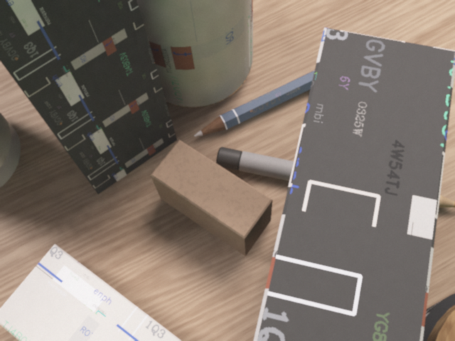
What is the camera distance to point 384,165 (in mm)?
142

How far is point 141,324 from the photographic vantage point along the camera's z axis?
273 mm

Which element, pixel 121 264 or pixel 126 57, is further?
pixel 121 264

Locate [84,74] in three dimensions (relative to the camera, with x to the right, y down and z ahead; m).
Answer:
(-0.061, -0.041, 0.243)

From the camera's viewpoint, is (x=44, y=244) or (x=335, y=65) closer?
(x=335, y=65)

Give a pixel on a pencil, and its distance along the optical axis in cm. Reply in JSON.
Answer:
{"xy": [259, 104], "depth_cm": 34.4}

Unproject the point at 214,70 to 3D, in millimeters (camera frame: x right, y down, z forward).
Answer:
(-7, -56, 319)

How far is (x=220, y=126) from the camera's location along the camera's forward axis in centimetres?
34.2

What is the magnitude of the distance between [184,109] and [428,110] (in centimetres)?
22.4

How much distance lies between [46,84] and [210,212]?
0.103 metres

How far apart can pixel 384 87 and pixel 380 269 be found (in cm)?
4.9

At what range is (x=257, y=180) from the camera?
1.102 ft

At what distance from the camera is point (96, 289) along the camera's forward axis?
281 mm

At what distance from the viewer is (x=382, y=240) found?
0.444 ft

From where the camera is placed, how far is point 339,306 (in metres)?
0.130

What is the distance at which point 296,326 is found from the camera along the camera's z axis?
12.9 centimetres

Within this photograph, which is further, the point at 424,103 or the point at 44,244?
the point at 44,244

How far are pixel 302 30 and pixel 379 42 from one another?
226mm
